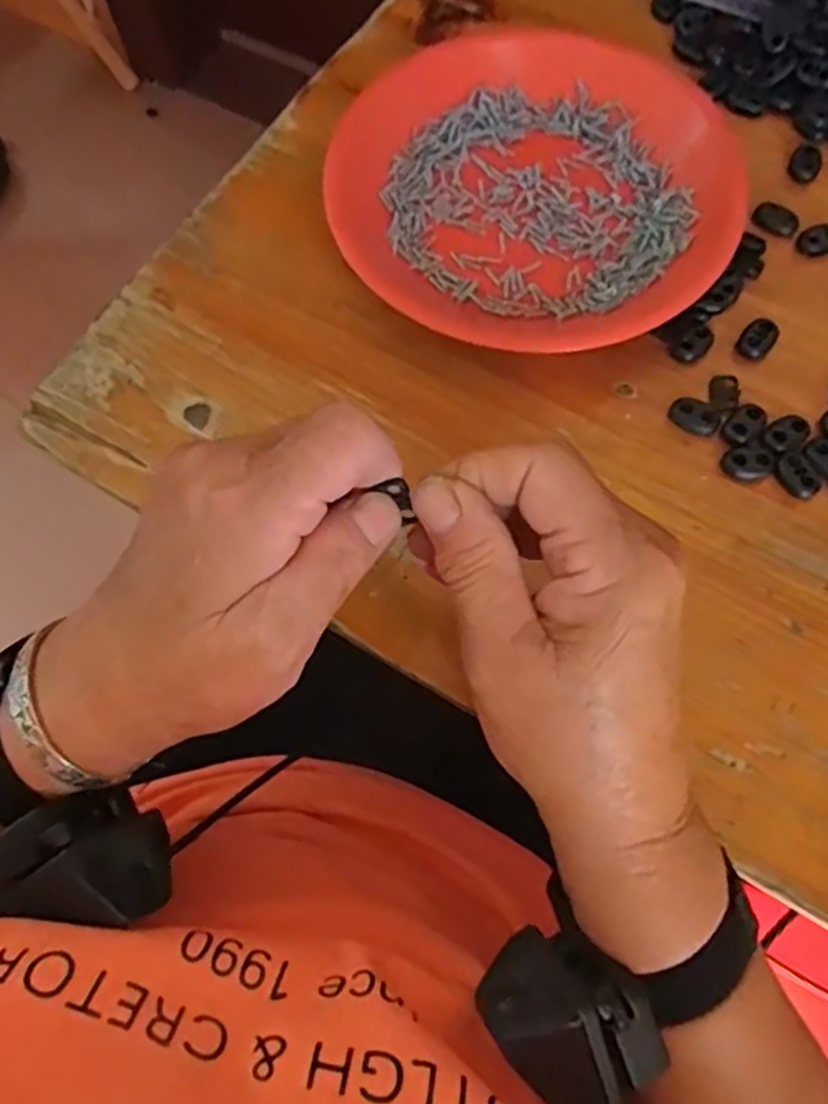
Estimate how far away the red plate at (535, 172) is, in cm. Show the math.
Opposite edges: (322, 191), (748, 191)
Actual size: about 21.0 cm
Size in pixels = 748 - 322 = 426 px
Focal length: about 760 px
Depth = focal length * actual size / size in pixels = 760 * 21.0 / 426 = 37.5 cm
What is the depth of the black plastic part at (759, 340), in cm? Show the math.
Opposite edges: (770, 320), (744, 359)
Actual size: about 2.2 cm
Size in pixels = sqrt((770 - 744)^2 + (359 - 320)^2) = 47 px
Depth = focal length * actual size / size in pixels = 760 * 2.2 / 47 = 35.6 cm
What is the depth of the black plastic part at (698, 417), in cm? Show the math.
Opposite edges: (669, 406), (720, 426)
Actual size: about 2.4 cm
Size in pixels = sqrt((720 - 669)^2 + (426 - 406)^2) = 55 px
Depth = focal length * actual size / size in pixels = 760 * 2.4 / 55 = 33.2 cm
